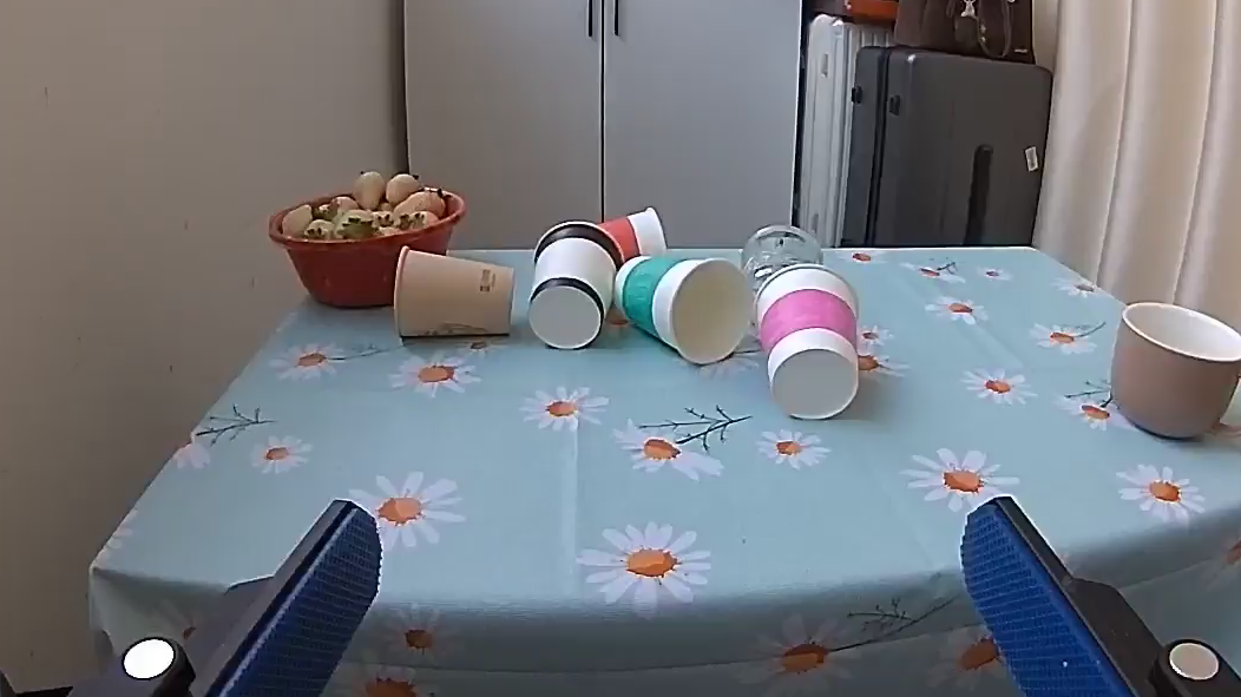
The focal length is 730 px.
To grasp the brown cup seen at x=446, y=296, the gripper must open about 6 cm.
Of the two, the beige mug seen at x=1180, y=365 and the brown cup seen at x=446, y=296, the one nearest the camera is the beige mug.
